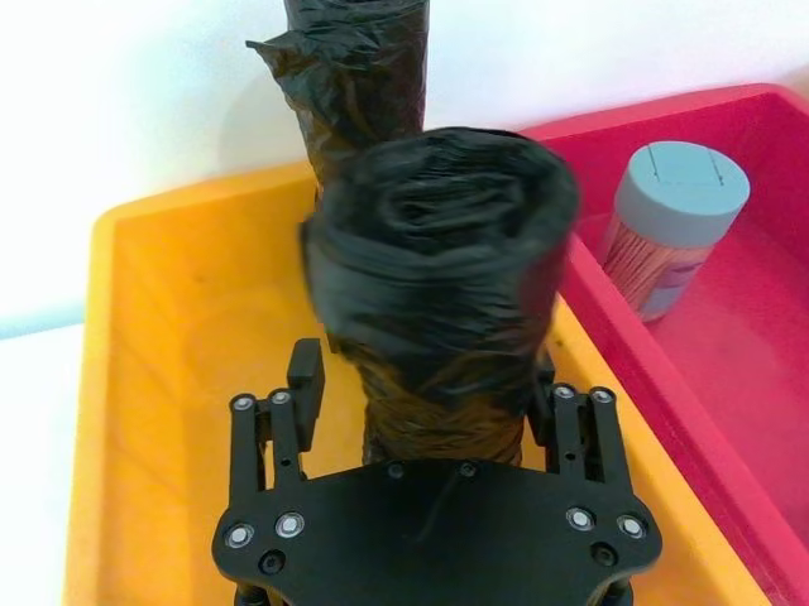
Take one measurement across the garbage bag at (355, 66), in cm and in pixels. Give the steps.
Real size ~ 5.1 cm
Edge pixels: (287, 102), (428, 29)
Size in pixels = sqrt((428 - 287)**2 + (102 - 29)**2) = 159 px
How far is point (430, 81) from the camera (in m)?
0.230
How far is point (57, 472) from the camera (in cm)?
22.6
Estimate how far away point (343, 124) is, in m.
0.162
